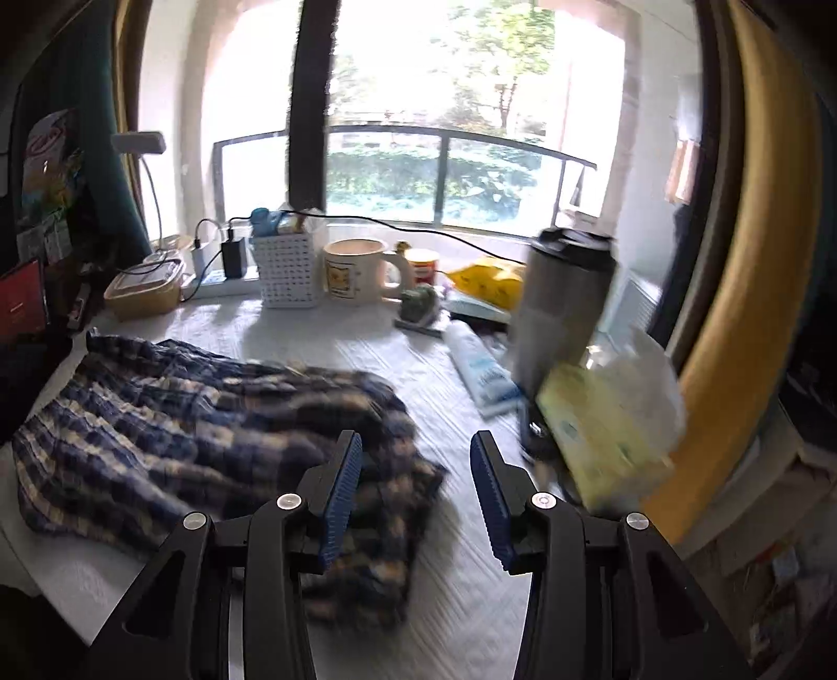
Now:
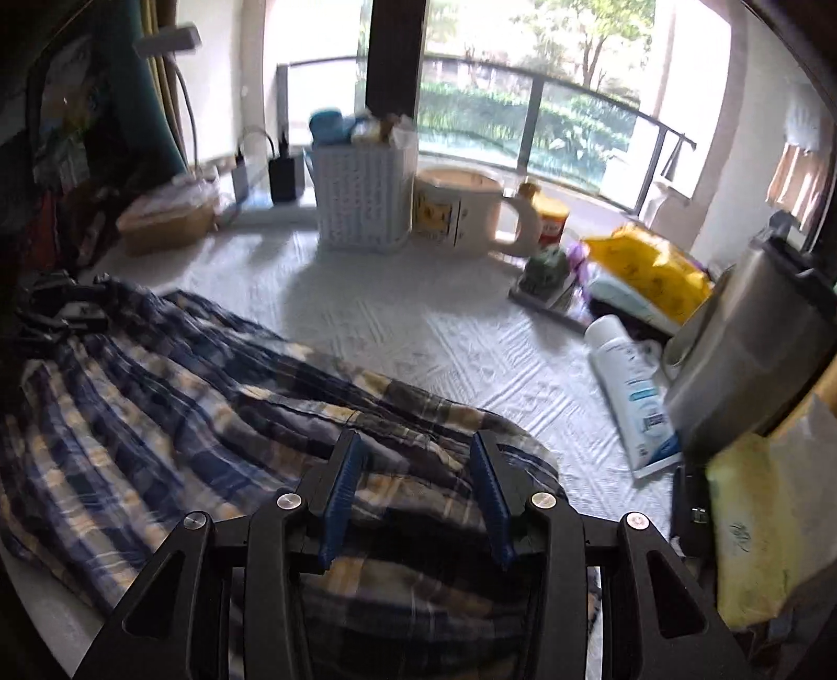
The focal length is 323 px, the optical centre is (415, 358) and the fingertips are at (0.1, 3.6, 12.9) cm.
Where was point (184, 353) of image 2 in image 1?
[183, 372]
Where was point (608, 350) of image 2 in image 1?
[456, 341]
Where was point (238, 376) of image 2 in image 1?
[222, 377]
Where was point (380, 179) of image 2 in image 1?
[299, 256]
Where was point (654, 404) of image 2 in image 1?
[492, 368]
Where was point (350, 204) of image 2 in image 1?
[281, 276]
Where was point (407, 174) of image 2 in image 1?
[318, 250]
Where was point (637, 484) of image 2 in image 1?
[484, 418]
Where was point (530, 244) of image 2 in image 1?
[409, 286]
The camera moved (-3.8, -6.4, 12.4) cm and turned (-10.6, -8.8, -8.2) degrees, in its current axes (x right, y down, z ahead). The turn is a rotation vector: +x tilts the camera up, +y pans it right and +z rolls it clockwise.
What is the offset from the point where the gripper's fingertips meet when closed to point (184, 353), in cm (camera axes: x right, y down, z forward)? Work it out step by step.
Match in image 1: (183, 372)
Lens distortion: too large to triangulate
Depth ≈ 17.0 cm
Right of the camera ≈ -15.0 cm
Down from the camera ≈ -0.3 cm
From the fingertips = (right, down, depth) - fingertips = (-15.0, -0.3, 17.0) - (0.1, 3.6, 12.9) = (-15.1, -3.9, 4.1) cm
Would the fingertips close on that exact spot? no
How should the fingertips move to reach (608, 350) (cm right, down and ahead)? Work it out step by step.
Match in image 1: (456, 341)
Lens distortion: too large to triangulate
Depth ≈ 20.3 cm
Right of the camera ≈ 13.9 cm
Down from the camera ≈ -0.6 cm
From the fingertips = (right, down, depth) - fingertips = (13.9, -0.6, 20.3) - (0.1, 3.6, 12.9) = (13.8, -4.2, 7.4) cm
Would the fingertips close on that exact spot? no
